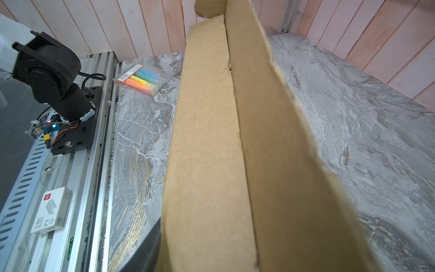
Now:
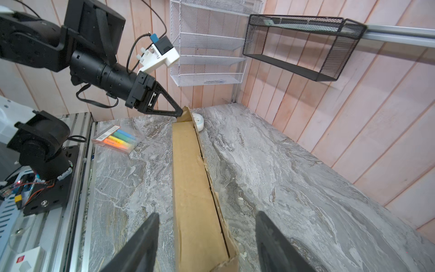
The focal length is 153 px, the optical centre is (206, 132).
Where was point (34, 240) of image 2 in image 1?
[62, 179]
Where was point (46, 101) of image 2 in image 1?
[66, 38]
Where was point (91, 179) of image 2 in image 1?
[116, 123]
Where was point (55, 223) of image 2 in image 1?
[81, 165]
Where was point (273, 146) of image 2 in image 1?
[346, 89]
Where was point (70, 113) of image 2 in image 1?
[94, 53]
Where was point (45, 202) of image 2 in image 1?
[69, 143]
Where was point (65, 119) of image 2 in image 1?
[89, 59]
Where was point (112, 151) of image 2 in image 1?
[136, 93]
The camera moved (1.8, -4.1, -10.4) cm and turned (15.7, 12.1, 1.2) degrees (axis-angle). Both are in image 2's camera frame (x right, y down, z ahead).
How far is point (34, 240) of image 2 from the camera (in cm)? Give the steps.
In image 1: (62, 179)
Lens distortion: small, but non-square pixels can throw off triangulation
Depth by eye ≈ 28.4 cm
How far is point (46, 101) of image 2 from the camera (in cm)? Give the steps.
In image 1: (66, 38)
Lens distortion: small, but non-square pixels can throw off triangulation
Depth by eye ≈ 56.0 cm
